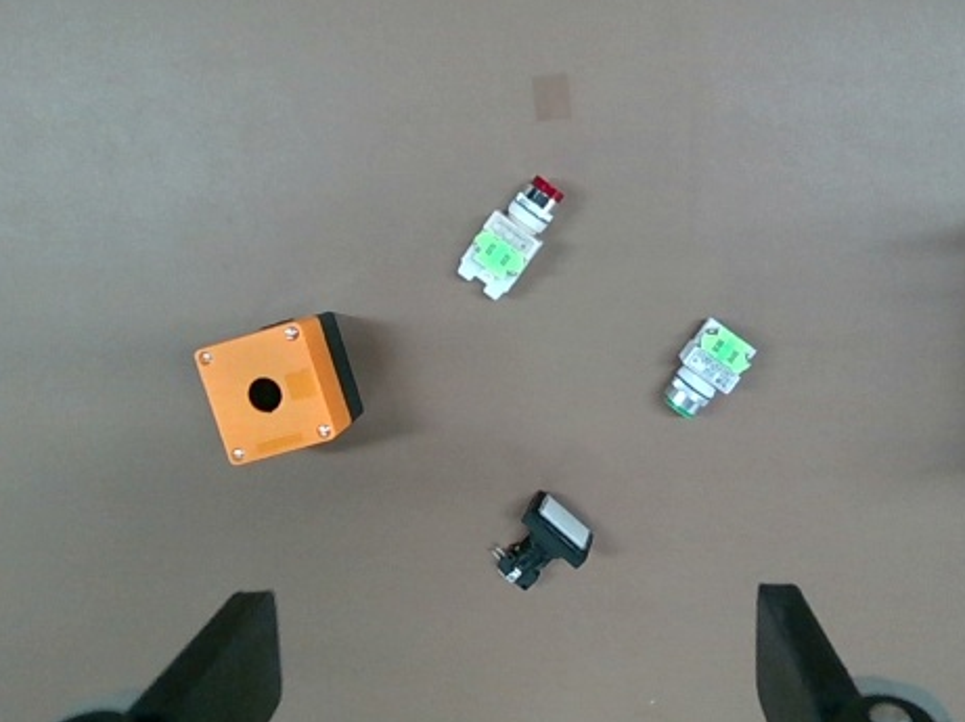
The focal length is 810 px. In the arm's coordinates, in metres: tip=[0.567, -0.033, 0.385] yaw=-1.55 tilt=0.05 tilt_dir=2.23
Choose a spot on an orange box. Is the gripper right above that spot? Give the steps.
Orange box: at (281, 386)
Spot straight below the gripper: (582, 323)
Error right in the image ≈ -0.181 m
Error up in the image ≈ -0.025 m
Image right, in the arm's axes = (cos(yaw), sin(yaw)) = (cos(-1.55), sin(-1.55)) = (0.021, -1.000)
Image up, in the arm's axes = (-sin(yaw), cos(yaw)) = (1.000, 0.021)
Move = error right · image right + error up · image up = -0.181 · (0.021, -1.000) + (-0.025) · (1.000, 0.021) = (-0.029, 0.180) m
Target = tip + move = (0.567, -0.033) + (-0.029, 0.180) = (0.538, 0.147) m
Length of the move = √((-0.029)² + 0.180²) = 0.182 m
Lined up (within 0.02 m)? 0.182 ≥ 0.02, so no
